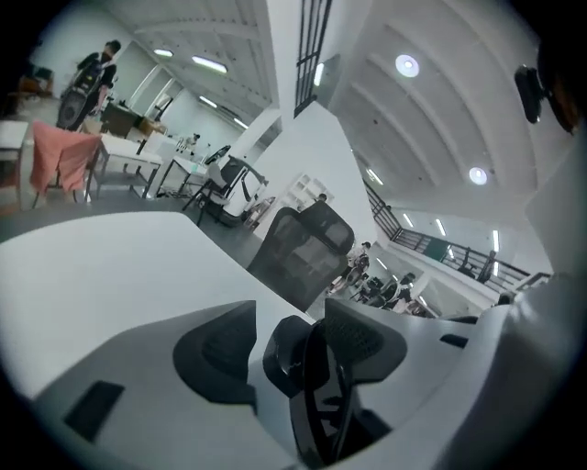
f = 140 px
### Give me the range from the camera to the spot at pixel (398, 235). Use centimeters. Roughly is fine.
About 535 cm.

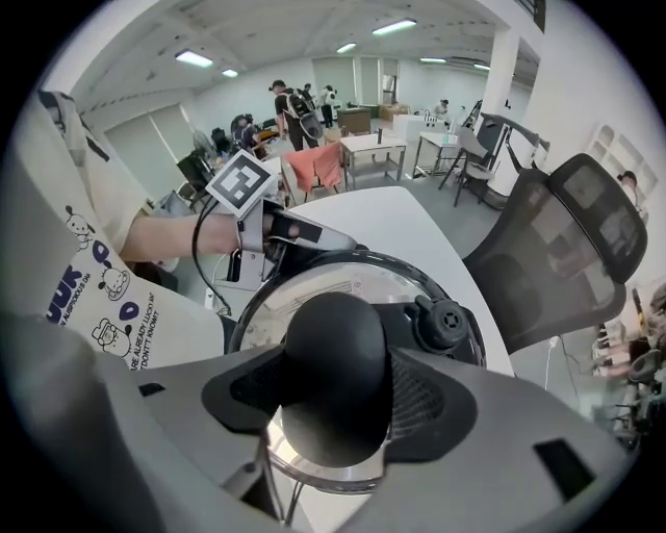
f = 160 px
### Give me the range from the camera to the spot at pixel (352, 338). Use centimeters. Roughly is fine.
About 9 cm.

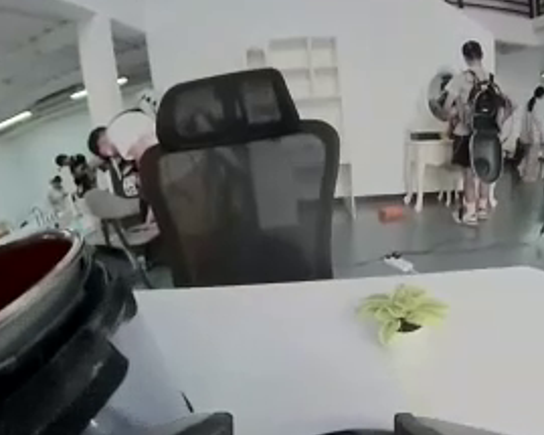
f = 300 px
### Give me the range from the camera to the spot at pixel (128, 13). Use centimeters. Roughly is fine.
About 310 cm.

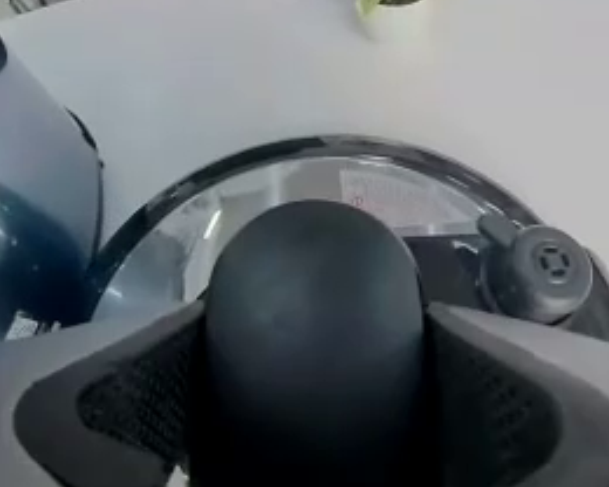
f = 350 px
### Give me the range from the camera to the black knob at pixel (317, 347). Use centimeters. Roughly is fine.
About 10 cm.

